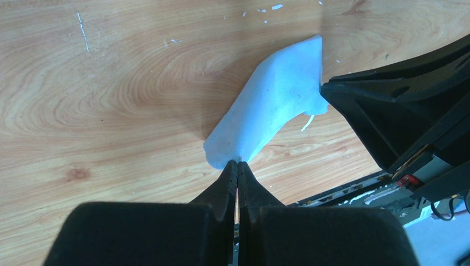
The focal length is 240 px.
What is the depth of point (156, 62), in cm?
16.7
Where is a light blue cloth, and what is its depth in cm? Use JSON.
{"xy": [279, 95], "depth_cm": 17.4}
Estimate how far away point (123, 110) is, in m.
0.17
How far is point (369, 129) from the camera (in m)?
0.17
